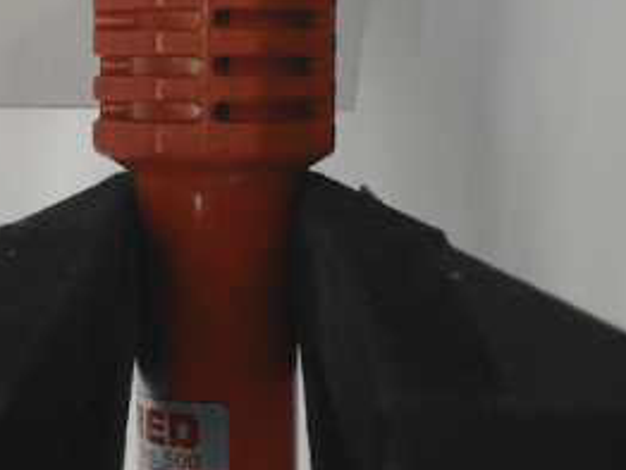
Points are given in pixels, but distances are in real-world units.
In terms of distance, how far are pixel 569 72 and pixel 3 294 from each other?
0.139m

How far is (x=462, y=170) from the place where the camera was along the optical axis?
0.759 feet

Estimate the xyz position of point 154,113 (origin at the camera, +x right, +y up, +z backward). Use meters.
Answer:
(-0.015, 0.012, -0.149)

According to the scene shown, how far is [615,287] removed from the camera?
9.70 inches

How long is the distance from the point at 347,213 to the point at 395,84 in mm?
86

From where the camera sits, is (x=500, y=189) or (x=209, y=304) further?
(x=500, y=189)

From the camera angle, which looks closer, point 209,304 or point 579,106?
point 209,304

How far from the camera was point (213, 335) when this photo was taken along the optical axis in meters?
0.152

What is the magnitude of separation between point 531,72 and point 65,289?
0.132 m

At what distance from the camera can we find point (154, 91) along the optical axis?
0.148 meters

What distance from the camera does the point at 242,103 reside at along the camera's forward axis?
14.9 centimetres

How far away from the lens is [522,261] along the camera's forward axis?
0.240m

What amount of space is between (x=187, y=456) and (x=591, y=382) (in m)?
0.070

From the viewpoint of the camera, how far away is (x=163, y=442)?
15.4cm

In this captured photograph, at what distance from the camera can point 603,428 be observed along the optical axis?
83mm

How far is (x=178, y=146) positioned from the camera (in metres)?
0.147

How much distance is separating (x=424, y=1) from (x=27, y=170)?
61 millimetres

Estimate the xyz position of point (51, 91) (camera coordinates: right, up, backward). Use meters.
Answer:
(-0.033, 0.018, -0.192)

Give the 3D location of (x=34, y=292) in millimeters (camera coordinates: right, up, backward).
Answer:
(-20, -4, -109)

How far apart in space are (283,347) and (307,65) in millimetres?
28
